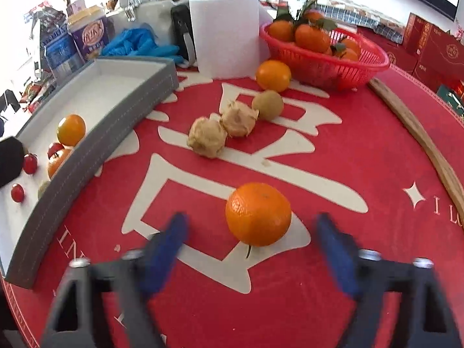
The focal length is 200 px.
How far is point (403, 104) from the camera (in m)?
0.195
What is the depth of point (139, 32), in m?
0.225
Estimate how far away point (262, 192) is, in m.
0.104
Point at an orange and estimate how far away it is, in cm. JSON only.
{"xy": [258, 213], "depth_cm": 9.5}
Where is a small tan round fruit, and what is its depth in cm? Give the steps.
Location: (268, 102)
Endpoints: (260, 92), (276, 117)
Size in the image = √((276 − 260)² + (117 − 92)²) = 30 px
Physical size ≈ 2.5 cm
Depth = focal length × physical size ÷ size in the image = 200 × 2.5 ÷ 30 = 16.7 cm
